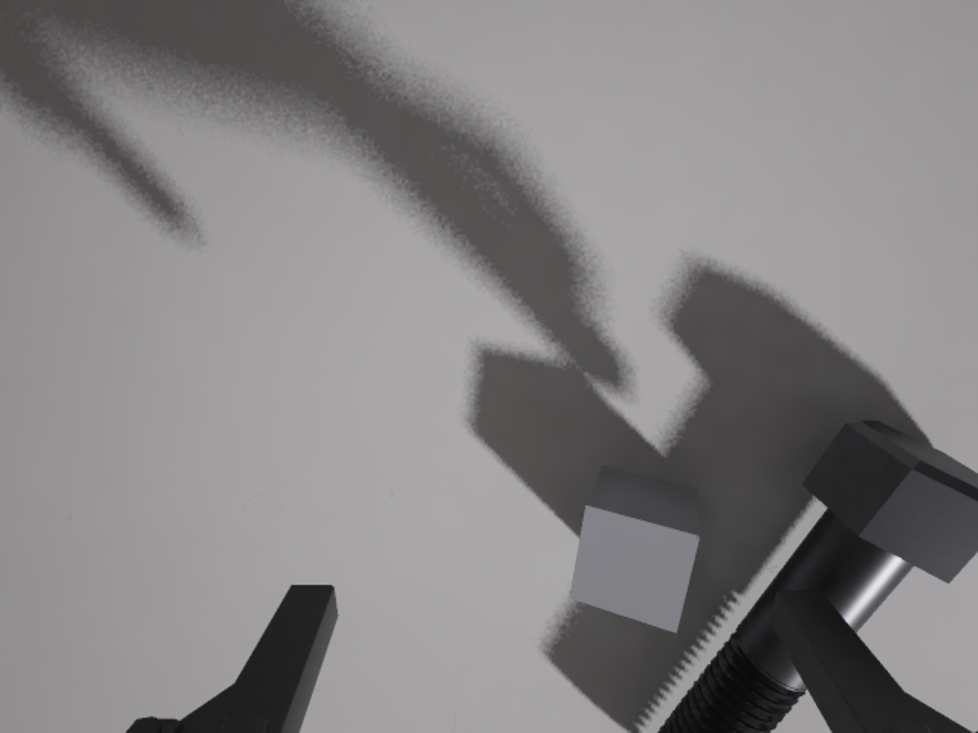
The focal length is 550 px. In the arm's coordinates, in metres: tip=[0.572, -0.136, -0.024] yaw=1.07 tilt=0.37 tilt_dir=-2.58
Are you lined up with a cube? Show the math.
Cube: at (637, 547)
Going straight down, the gripper lands at: (591, 504)
Error right in the picture ≈ 0.016 m
Error up in the picture ≈ 0.004 m
Picture right, in the arm's axes = (cos(yaw), sin(yaw)) = (cos(1.07), sin(1.07)) = (0.480, 0.877)
Picture up, in the arm's axes = (-sin(yaw), cos(yaw)) = (-0.877, 0.480)
Move = error right · picture right + error up · picture up = 0.016 · (0.480, 0.877) + 0.004 · (-0.877, 0.480) = (0.004, 0.016) m
Target = tip + move = (0.572, -0.136) + (0.004, 0.016) = (0.576, -0.120) m
Length of the move = √(0.004² + 0.016²) = 0.016 m
Lined up (within 0.02 m)? 0.016 < 0.02, so yes
